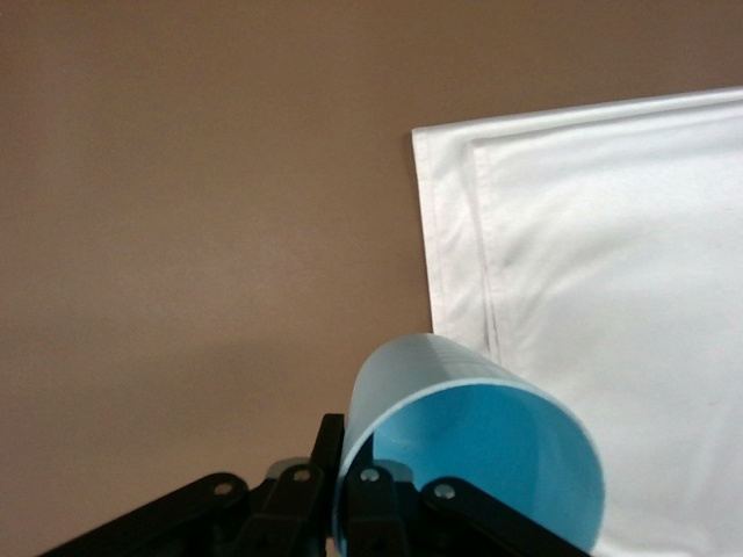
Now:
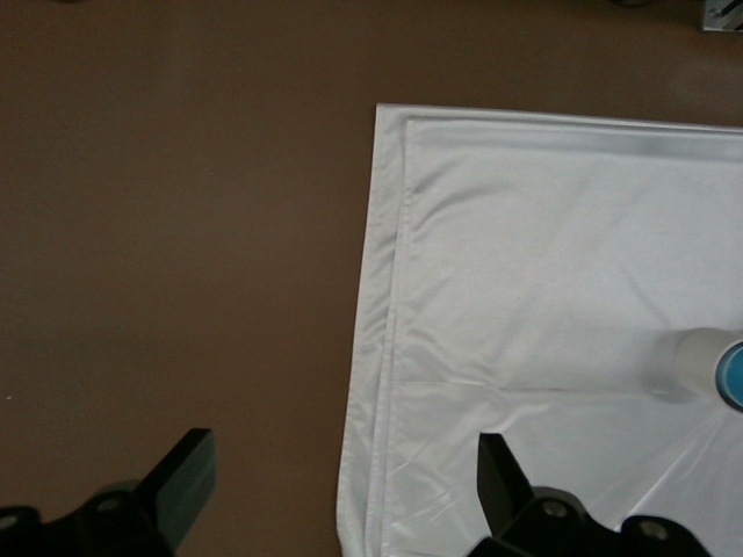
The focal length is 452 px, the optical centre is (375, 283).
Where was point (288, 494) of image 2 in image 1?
out of view
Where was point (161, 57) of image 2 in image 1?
[25, 119]
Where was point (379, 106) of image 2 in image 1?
[416, 133]
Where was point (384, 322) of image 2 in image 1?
hidden
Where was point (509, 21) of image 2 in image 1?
out of view
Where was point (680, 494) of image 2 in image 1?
out of view
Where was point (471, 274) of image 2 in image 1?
[624, 380]
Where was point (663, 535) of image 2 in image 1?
on the gripper
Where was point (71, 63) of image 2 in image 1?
out of view
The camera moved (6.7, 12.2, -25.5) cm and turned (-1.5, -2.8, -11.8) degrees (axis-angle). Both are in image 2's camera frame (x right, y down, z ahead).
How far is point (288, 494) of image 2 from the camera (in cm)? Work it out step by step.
Match in image 1: out of view, so can't triangulate
Depth ≈ 64.2 cm
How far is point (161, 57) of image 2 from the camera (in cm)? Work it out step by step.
Match in image 1: (25, 119)
Lens distortion: small
With the camera's turn undone = (25, 119) rotated by (1.5, 2.8, 11.8) degrees = (96, 47)
Parallax in x = 96 − 161 = -65 px
Pixels from centre = 96 − 375 = -279 px
Depth = (focal length × move right − pixels from centre × move ahead) / parallax = (452 × 6.7 − (-279) × (-25.5)) / (-65) = (3028.4 − 7114.5) / (-65) = -4086.1 / (-65) = 62.9 cm
